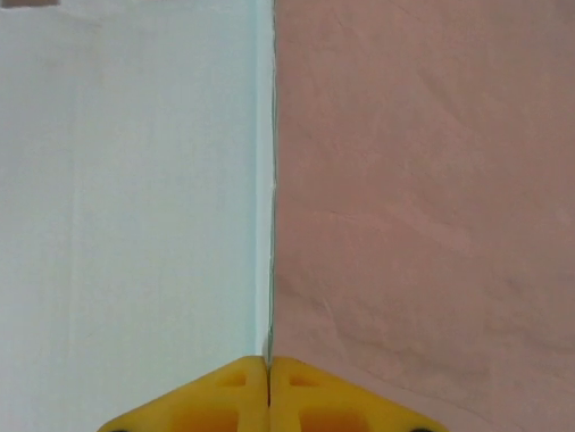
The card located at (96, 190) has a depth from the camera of 15.1 centimetres.
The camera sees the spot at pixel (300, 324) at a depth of 19.3 centimetres.
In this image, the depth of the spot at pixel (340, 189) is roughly 21.9 centimetres.
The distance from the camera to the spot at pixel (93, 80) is 15.8 centimetres.
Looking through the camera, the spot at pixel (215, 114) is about 16.9 centimetres away.
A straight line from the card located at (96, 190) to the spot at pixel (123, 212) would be 1.2 centimetres long.
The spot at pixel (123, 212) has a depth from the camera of 15.2 centimetres.
